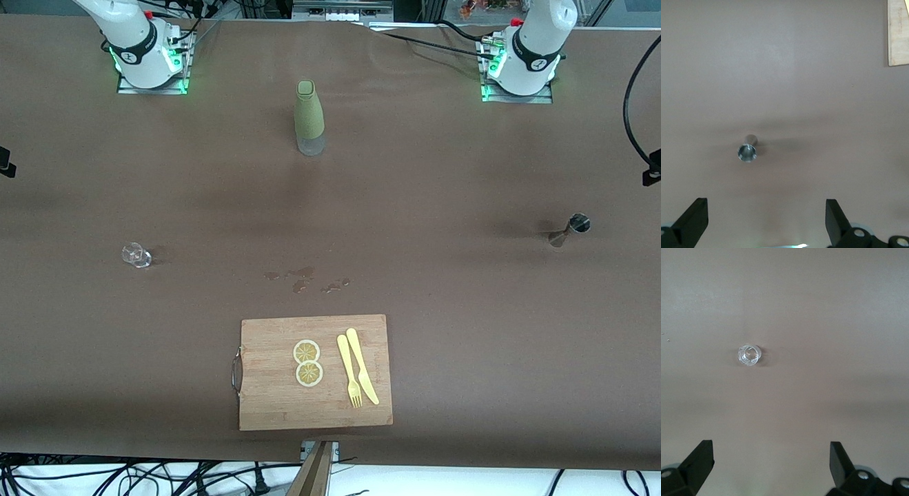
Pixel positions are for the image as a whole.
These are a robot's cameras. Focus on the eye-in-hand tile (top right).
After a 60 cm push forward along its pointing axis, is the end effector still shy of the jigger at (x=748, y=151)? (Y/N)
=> N
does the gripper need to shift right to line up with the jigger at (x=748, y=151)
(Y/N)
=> N
